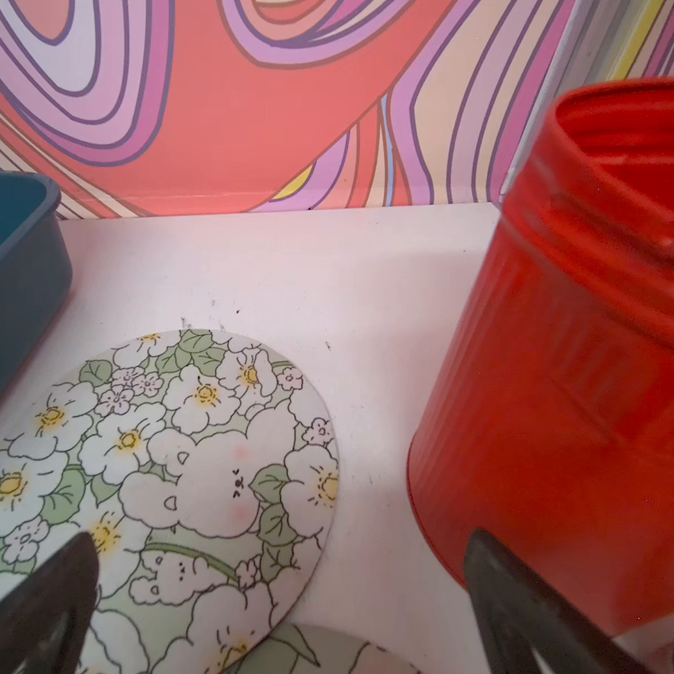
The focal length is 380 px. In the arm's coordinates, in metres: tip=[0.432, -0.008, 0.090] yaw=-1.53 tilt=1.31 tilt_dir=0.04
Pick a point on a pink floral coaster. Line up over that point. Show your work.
Pink floral coaster: at (173, 450)
Spot straight below the gripper: (283, 634)
Offset right in the picture: about -0.059 m
Offset up in the picture: about 0.073 m
Picture right, in the arm's axes = (cos(yaw), sin(yaw)) = (cos(-1.53), sin(-1.53)) = (0.041, -0.999)
Picture up, in the arm's axes = (-sin(yaw), cos(yaw)) = (0.999, 0.041)
Move = offset right * picture right + offset up * picture up = -0.059 * (0.041, -0.999) + 0.073 * (0.999, 0.041) = (0.071, 0.062) m
Goal = tip + move = (0.432, -0.008) + (0.071, 0.062) = (0.503, 0.054) m
Length of the move = sqrt(0.071^2 + 0.062^2) = 0.094 m
Lined up to begin with (within 0.02 m)? 0.094 >= 0.02, so no
